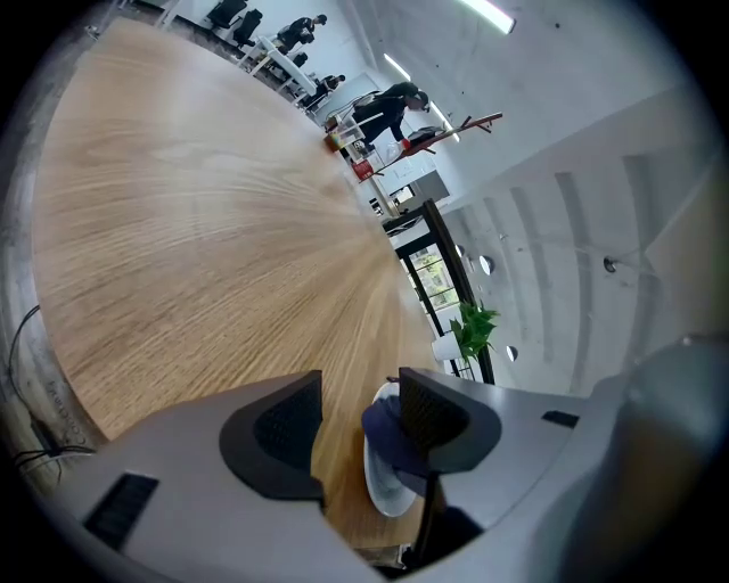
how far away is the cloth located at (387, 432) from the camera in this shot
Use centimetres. Somewhere near 9.8 cm.
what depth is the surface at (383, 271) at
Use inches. Roughly 16.4 in from the viewpoint.
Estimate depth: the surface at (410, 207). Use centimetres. 498.8 cm or so.
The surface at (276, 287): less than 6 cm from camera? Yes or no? no
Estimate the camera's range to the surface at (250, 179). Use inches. Estimated at 5.1 in.
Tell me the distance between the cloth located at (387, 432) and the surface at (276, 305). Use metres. Straight line: 0.119 m.
